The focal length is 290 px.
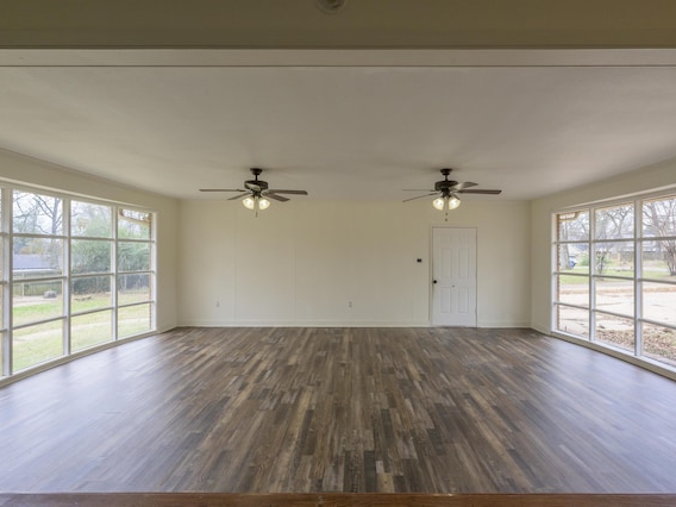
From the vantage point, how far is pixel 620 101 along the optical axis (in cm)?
199

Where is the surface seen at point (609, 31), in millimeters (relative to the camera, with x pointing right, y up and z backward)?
(1178, 957, -1168)

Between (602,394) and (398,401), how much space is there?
2400 mm

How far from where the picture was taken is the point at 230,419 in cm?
284

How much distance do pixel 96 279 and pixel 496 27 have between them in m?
6.34

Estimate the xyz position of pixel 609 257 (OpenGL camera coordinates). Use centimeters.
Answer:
(461, -7, -457)

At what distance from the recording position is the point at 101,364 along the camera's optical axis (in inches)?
174

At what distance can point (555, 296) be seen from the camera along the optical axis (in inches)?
219

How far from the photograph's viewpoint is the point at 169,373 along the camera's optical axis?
401 cm

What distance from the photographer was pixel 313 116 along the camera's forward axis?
7.79ft

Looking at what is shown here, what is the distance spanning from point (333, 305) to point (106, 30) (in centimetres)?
564

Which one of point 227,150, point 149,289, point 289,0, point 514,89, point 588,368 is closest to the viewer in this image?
point 289,0

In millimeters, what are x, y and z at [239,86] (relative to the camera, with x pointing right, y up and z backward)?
(-649, 1123, -1976)

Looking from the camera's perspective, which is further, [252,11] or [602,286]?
[602,286]

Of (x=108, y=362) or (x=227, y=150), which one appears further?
(x=108, y=362)

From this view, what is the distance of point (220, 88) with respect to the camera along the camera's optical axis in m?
2.02

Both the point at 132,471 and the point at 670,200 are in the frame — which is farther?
the point at 670,200

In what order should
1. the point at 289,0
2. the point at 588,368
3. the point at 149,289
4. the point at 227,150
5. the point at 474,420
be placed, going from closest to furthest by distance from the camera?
the point at 289,0 → the point at 474,420 → the point at 227,150 → the point at 588,368 → the point at 149,289

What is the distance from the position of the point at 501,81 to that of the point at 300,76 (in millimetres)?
1293

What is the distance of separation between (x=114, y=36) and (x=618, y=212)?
6385 mm

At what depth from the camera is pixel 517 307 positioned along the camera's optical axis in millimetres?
6262

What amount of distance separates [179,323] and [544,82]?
292 inches

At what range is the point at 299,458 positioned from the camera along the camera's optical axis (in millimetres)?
2246
